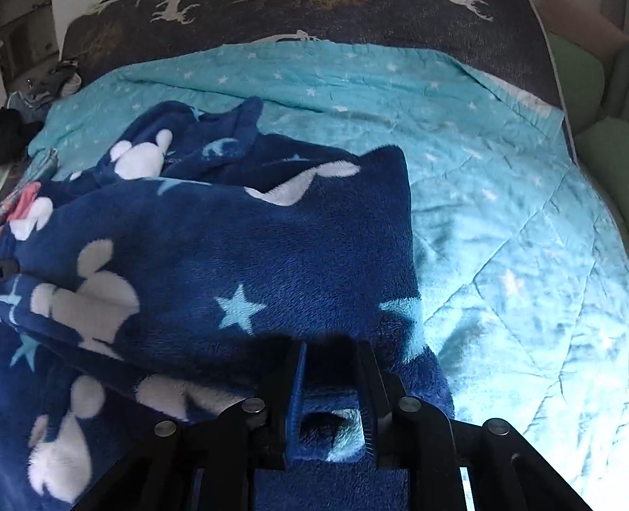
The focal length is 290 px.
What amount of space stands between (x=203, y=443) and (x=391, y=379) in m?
0.061

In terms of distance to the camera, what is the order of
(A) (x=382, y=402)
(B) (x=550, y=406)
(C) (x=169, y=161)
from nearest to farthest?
(A) (x=382, y=402)
(B) (x=550, y=406)
(C) (x=169, y=161)

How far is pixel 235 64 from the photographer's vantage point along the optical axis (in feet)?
1.913

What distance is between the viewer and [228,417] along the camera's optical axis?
0.068 meters

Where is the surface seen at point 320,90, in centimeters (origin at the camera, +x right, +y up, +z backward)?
(0.9, 34.5, -55.0)

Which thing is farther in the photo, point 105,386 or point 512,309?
point 512,309

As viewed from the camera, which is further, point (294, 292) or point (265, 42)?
point (265, 42)

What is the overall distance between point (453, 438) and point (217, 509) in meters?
0.057

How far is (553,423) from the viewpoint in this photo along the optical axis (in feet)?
0.370

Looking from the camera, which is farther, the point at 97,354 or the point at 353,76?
the point at 353,76

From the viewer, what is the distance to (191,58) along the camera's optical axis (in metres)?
0.623

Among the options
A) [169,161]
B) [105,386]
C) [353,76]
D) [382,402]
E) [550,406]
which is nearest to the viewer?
[382,402]

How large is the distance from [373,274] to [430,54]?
736 mm

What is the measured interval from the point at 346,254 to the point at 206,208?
0.258 ft

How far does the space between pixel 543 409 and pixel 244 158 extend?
28.2cm

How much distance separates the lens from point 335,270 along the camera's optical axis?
0.134 meters

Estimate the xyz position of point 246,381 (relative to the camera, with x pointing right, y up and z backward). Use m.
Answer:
(-0.027, -0.049, -0.106)

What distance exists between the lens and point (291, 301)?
0.400ft

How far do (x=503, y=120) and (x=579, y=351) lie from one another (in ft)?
2.033

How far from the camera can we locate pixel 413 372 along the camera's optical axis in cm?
11.2

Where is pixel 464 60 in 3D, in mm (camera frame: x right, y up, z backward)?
(389, 538, -591)

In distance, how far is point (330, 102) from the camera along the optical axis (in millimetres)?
534

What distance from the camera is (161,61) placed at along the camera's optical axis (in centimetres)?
65.3
